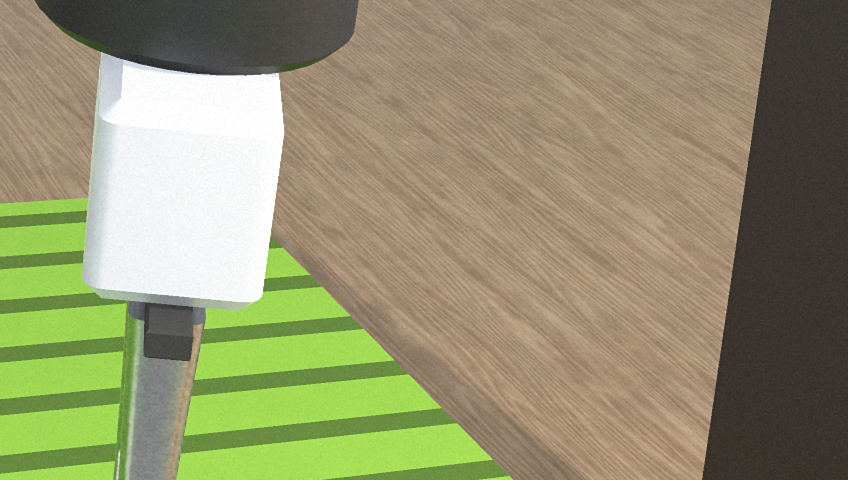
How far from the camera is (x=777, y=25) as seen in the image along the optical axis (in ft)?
6.176

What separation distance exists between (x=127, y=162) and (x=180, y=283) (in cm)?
2.7

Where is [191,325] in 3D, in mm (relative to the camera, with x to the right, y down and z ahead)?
(-44, 16, 488)

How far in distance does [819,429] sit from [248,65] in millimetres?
1426

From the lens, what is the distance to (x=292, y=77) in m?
4.030

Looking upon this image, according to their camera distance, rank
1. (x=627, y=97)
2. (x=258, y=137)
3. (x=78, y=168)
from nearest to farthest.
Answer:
1. (x=258, y=137)
2. (x=78, y=168)
3. (x=627, y=97)

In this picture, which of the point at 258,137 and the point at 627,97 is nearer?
the point at 258,137

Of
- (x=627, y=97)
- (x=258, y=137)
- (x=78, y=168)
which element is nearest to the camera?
(x=258, y=137)

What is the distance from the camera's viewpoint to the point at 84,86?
389.5cm

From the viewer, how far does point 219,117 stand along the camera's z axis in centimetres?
47.7

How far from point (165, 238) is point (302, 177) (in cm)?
312.6

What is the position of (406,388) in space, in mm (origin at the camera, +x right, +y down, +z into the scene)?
(-8, 69, 1199)

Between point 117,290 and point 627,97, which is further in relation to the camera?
point 627,97

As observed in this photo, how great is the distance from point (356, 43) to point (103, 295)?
375.7 centimetres

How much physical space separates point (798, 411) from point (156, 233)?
1.453 m

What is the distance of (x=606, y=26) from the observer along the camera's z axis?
4.463m

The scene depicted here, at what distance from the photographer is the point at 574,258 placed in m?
3.409

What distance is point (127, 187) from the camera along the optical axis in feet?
1.572

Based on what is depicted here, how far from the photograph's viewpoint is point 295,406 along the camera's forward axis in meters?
1.169

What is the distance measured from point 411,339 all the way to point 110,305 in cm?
185.6

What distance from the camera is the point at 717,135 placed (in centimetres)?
395.3

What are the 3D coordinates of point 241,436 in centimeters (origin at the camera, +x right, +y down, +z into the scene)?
(-8.1, 8.7, 113.5)

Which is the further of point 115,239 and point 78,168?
point 78,168
